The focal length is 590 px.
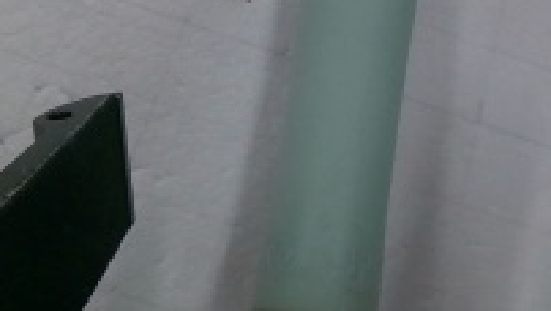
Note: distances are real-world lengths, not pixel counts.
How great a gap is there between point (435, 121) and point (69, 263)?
3.38 inches

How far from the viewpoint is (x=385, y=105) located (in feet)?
0.360

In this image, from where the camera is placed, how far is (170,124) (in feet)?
0.417

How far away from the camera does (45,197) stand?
0.074 meters

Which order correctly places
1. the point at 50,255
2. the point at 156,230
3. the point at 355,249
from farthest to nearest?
the point at 156,230 > the point at 355,249 > the point at 50,255

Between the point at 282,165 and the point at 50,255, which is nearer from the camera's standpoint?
the point at 50,255

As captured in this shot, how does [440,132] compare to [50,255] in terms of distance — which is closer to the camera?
[50,255]

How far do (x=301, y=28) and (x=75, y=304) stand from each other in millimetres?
65

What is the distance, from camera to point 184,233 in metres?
0.123

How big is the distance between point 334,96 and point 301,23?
0.020 meters

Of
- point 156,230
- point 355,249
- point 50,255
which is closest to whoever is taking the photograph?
point 50,255

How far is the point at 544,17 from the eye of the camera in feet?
0.466

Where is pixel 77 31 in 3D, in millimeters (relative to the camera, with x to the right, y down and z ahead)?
(-43, -27, 129)

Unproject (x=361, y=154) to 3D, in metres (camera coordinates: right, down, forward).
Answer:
(0.015, 0.000, 0.104)

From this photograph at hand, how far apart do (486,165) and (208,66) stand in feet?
0.218

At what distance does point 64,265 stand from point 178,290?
4.5 centimetres

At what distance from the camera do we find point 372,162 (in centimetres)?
10.5

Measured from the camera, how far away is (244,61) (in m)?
0.132

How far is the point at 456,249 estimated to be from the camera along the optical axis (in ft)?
0.419

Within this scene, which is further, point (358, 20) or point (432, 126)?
point (432, 126)

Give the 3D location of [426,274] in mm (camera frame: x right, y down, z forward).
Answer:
(32, 25, 126)

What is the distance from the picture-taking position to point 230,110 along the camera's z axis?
0.129 metres

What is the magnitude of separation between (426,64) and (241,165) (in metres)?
0.050
